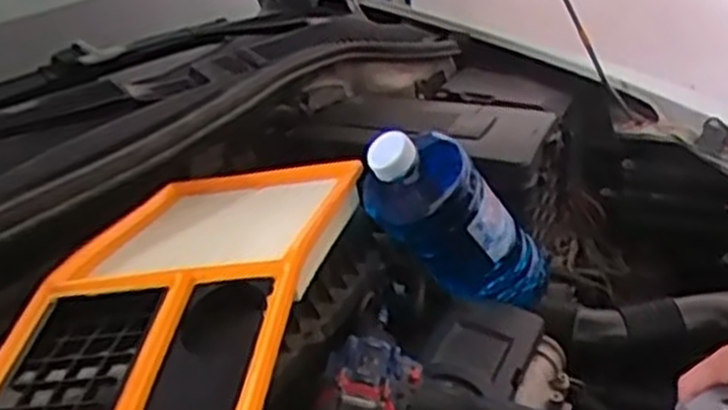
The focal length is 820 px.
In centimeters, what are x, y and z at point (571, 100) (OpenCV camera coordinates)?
(32.0, -16.1, 124.5)

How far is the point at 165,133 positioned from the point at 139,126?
0.03 m

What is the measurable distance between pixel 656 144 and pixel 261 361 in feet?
2.91

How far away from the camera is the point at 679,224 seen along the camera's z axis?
4.013 ft

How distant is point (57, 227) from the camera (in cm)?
69.9

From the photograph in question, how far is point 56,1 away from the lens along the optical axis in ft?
3.43

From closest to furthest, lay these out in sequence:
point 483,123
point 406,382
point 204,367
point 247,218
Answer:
point 204,367, point 406,382, point 247,218, point 483,123

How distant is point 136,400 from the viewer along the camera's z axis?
493 millimetres

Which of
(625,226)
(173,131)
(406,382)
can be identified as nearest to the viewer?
(406,382)

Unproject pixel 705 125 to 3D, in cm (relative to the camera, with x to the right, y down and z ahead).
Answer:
(47.6, -11.2, 110.5)

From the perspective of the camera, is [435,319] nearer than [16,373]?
No

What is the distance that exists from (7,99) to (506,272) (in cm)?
49.1

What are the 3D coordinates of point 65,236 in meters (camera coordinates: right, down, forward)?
(-0.247, 0.027, 0.720)

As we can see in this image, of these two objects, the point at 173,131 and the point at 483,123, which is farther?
the point at 483,123

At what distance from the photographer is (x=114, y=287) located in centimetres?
59.0

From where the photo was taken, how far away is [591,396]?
2.774ft

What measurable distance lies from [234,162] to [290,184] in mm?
369

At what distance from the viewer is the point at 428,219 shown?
2.352ft

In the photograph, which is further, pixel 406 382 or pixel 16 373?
pixel 406 382

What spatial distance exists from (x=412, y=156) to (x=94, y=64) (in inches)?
15.15

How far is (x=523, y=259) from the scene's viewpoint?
80.2 cm

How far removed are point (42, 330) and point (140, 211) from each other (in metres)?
0.18

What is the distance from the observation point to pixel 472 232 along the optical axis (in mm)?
732
